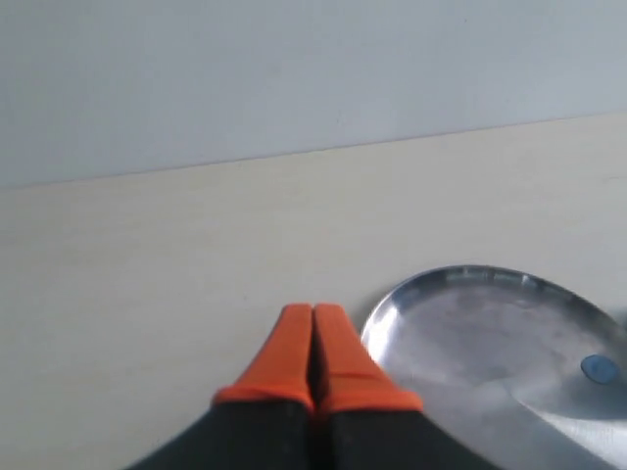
Break down the path from the hand to the soap blob into its three gripper-frame parts. Roughly is fine.
Answer:
right by 25 centimetres, down by 20 centimetres and forward by 25 centimetres
